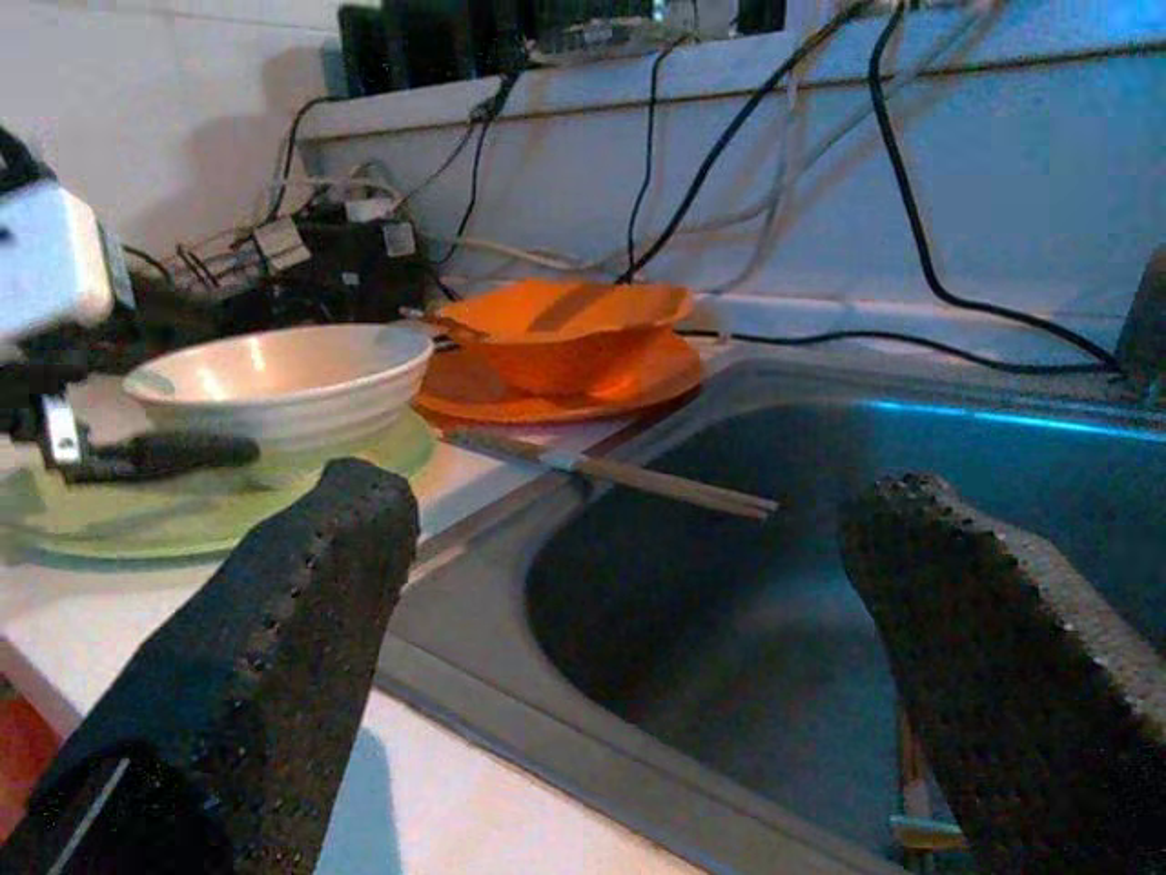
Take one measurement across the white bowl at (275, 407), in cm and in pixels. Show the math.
Real span ~ 12.5 cm
Edge pixels: (156, 426), (417, 386)
Span in pixels = sqrt((417 - 156)**2 + (426 - 386)**2) = 264 px
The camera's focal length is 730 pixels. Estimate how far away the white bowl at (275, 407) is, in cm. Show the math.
Depth = focal length * real span / span in pixels = 730 * 12.5 / 264 = 34.6 cm
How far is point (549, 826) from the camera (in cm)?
19.7
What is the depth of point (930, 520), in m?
0.08
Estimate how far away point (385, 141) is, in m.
0.84
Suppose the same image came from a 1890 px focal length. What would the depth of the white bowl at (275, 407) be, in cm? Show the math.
Depth = focal length * real span / span in pixels = 1890 * 12.5 / 264 = 89.5 cm
